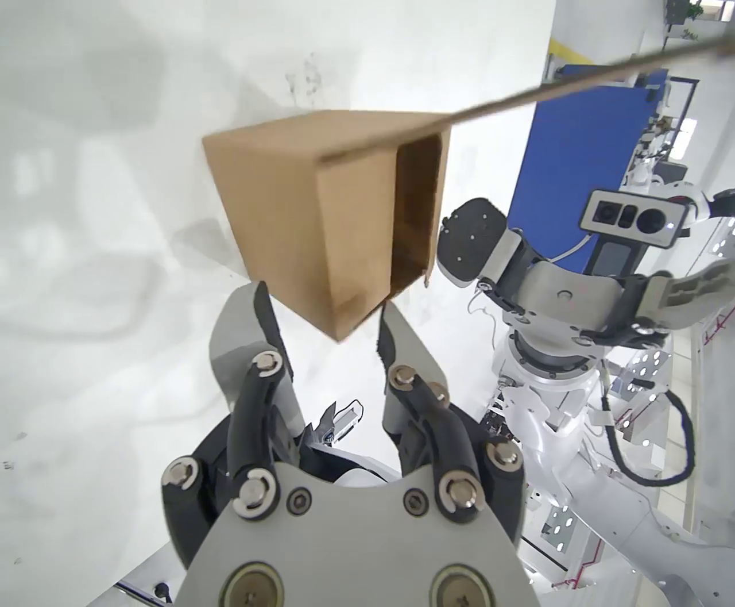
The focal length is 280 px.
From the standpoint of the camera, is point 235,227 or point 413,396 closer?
point 413,396

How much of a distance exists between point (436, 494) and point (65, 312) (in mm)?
156

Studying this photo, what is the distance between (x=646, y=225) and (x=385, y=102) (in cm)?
21.0

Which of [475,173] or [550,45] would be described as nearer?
[475,173]

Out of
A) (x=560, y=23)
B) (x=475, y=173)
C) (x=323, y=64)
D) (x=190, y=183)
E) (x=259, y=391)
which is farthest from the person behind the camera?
(x=560, y=23)

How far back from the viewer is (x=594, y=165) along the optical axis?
0.734 m

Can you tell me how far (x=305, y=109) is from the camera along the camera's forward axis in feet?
0.492

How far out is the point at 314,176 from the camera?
81 mm

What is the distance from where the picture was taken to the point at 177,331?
14.9cm

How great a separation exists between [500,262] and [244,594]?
0.645 feet

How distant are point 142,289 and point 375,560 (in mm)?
145

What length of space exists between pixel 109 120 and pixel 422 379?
15.0cm

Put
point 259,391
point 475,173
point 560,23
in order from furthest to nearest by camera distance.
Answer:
point 560,23 > point 475,173 > point 259,391

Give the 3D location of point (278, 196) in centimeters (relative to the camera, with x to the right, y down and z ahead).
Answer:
(-2.9, -4.2, 9.9)

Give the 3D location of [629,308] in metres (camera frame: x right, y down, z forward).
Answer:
(0.150, -0.002, 0.143)

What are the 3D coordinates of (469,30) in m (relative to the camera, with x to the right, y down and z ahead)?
(0.095, -0.239, 0.216)

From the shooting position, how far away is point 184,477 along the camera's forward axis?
2.56 inches

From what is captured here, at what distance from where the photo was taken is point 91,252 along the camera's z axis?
0.108 metres

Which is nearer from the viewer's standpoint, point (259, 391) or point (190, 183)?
point (259, 391)

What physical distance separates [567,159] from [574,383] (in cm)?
86.1

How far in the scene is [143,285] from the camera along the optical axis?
12.8 cm

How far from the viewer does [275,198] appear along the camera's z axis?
0.331ft

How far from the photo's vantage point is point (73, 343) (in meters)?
0.115
